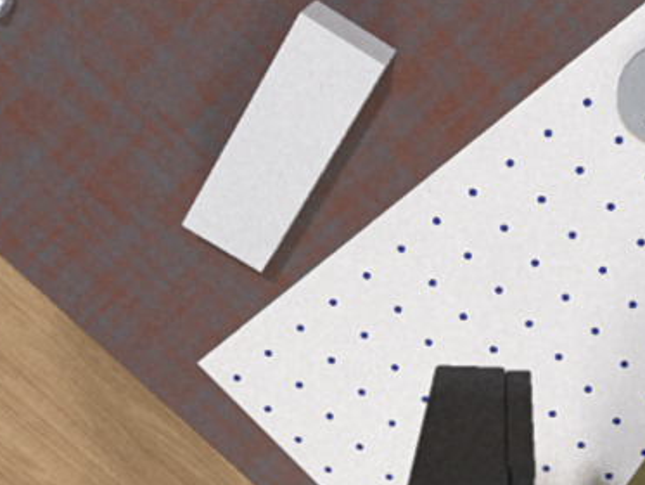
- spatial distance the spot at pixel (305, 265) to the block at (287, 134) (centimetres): 4.8
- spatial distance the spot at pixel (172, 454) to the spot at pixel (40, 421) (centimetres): 14.4
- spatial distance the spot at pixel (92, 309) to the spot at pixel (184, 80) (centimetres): 7.9
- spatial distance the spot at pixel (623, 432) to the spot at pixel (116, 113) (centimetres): 17.2
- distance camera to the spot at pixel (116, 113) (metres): 0.337
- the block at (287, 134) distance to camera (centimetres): 30.9
